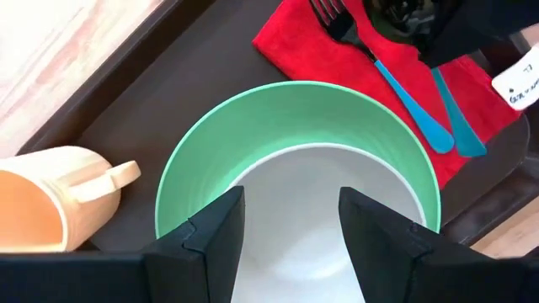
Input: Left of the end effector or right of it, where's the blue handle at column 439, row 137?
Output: Looks like right.
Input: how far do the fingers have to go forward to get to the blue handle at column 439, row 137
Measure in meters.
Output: Close to 0.151 meters.
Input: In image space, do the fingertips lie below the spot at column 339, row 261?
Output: No.
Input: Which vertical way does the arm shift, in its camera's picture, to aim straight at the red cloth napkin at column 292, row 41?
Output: Shift up.
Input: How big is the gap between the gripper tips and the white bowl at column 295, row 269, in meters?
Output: My estimate: 0.188 meters.
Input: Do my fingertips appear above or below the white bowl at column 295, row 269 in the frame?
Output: In the frame, the fingertips are above the white bowl at column 295, row 269.
